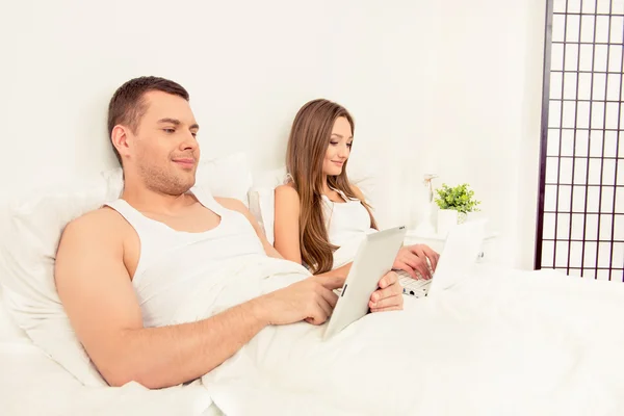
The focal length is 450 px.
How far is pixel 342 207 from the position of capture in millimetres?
1887

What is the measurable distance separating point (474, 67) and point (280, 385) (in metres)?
3.04

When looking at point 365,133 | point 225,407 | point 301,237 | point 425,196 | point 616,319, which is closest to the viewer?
point 225,407

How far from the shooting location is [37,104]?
1.00 m

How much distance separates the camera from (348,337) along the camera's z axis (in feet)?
2.93

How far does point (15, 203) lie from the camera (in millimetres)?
899

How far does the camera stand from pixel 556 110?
11.1 feet

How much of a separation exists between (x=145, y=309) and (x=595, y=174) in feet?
11.5

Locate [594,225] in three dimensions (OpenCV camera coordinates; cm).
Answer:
(215, 13, 343)

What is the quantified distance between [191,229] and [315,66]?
121cm

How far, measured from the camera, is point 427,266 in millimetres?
1432

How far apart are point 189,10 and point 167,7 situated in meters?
0.09

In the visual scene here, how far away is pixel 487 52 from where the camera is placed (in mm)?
3223

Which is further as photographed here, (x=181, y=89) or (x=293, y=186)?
(x=293, y=186)

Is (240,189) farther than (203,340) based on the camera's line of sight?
Yes

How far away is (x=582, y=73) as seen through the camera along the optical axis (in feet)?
11.0

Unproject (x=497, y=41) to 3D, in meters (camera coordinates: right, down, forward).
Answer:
(1.32, -1.19, 3.20)

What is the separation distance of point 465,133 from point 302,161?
192 centimetres

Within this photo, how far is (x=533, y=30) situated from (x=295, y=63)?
2182 mm

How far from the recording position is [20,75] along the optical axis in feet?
3.16

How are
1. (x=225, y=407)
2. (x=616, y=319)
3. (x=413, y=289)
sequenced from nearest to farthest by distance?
1. (x=225, y=407)
2. (x=616, y=319)
3. (x=413, y=289)

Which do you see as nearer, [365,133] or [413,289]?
[413,289]

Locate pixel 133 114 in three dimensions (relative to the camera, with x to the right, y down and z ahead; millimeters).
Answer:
(-434, -227, 1095)
